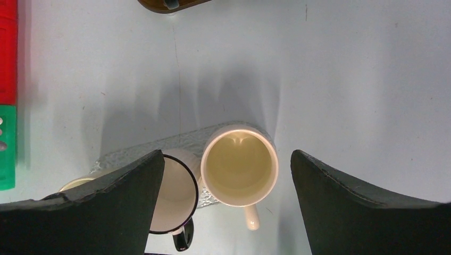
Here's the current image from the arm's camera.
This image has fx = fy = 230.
[request] If we only count the gripper's forward direction, how far is the cream mug @ (240, 160) from the fingertips, in millimetres?
[reply] It's 96 mm.
